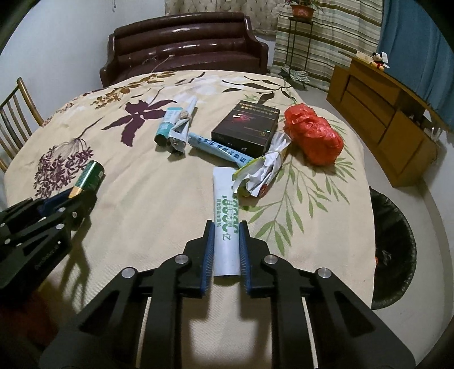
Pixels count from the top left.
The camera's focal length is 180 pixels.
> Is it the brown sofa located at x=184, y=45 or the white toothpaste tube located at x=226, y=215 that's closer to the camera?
The white toothpaste tube
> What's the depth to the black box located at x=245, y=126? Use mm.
175 millimetres
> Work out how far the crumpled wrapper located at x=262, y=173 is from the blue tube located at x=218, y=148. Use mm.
50 millimetres
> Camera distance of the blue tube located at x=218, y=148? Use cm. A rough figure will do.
16 centimetres
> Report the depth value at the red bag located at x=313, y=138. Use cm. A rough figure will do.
15 centimetres
